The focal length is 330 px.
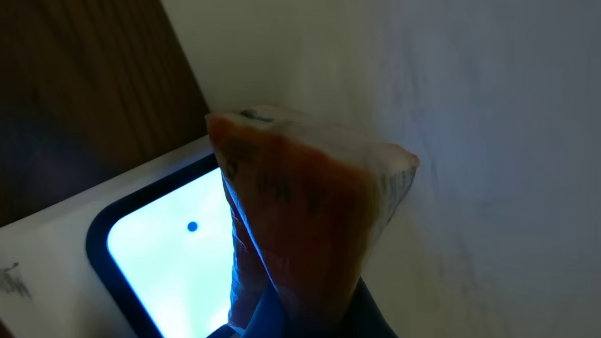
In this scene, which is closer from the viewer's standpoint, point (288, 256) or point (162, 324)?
point (288, 256)

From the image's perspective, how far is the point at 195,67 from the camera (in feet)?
0.717

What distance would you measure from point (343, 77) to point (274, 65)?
0.043 metres

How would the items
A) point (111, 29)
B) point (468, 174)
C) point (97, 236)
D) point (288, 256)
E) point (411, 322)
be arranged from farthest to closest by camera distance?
point (411, 322), point (111, 29), point (468, 174), point (97, 236), point (288, 256)

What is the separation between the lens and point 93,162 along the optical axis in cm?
17.5

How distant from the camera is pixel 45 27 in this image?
166 millimetres

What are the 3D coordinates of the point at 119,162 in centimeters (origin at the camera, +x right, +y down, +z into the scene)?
(-10.3, -0.4, 18.5)

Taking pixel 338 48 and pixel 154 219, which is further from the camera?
pixel 338 48

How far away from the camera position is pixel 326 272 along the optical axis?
66mm

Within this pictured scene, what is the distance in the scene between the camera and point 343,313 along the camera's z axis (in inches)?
2.61

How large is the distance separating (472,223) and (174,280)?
0.460 feet

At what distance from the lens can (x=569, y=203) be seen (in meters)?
0.133

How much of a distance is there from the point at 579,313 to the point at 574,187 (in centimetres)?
6.8

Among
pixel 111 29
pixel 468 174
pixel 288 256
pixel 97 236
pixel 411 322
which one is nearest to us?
pixel 288 256

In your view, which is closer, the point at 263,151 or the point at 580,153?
the point at 263,151

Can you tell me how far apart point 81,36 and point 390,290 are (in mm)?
236

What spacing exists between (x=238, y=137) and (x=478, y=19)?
0.351 ft

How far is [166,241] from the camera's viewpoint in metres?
0.124

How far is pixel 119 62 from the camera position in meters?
0.192

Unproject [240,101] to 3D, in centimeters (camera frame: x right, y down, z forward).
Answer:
(-3.8, -4.3, 20.8)

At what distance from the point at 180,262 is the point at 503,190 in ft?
0.468

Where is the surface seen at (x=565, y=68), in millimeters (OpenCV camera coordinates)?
(96, -36, 115)

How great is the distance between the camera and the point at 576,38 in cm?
11.0
